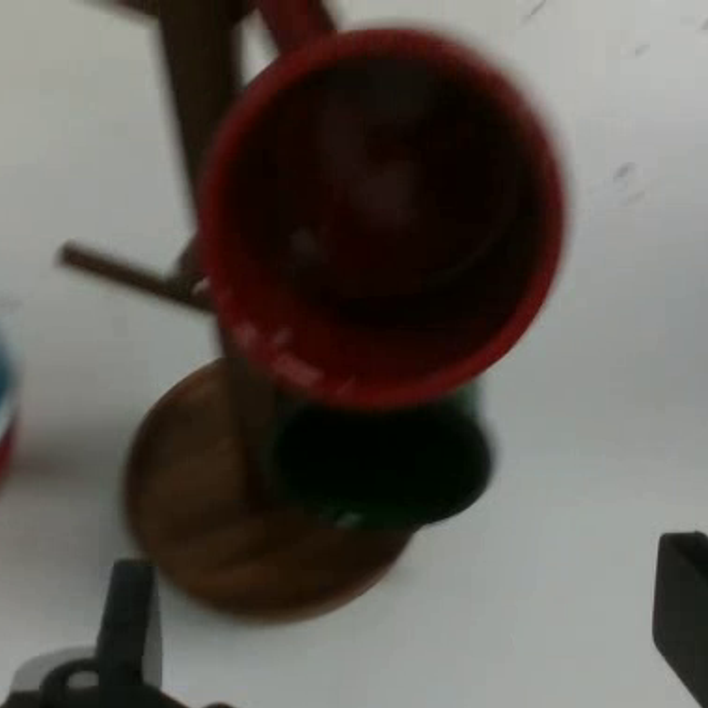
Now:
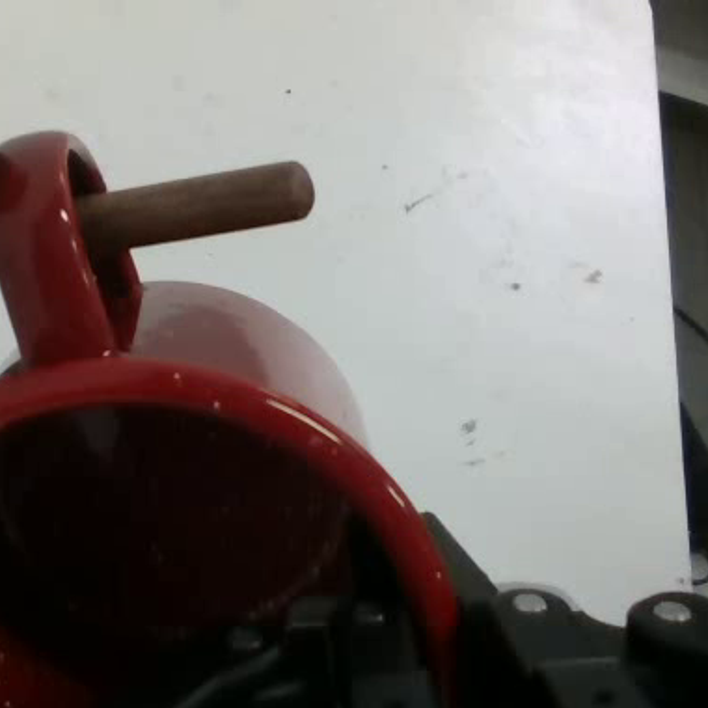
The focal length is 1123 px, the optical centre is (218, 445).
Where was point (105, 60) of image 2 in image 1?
out of view
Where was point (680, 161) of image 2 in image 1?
out of view
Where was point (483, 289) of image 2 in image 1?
[610, 62]
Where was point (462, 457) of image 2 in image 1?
[625, 196]
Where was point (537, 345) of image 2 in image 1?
[671, 92]
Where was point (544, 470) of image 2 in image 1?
[702, 187]
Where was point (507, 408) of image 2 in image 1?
[656, 148]
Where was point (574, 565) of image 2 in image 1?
out of view
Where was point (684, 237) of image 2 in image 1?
out of view
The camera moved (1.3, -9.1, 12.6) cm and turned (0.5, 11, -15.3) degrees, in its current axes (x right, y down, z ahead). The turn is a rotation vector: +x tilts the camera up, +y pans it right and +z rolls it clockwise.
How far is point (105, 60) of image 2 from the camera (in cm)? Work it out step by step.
Same point in image 1: out of view, so can't triangulate
Depth ≈ 64.4 cm
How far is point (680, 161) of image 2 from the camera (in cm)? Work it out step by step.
Same point in image 1: out of view, so can't triangulate
Depth ≈ 168.3 cm
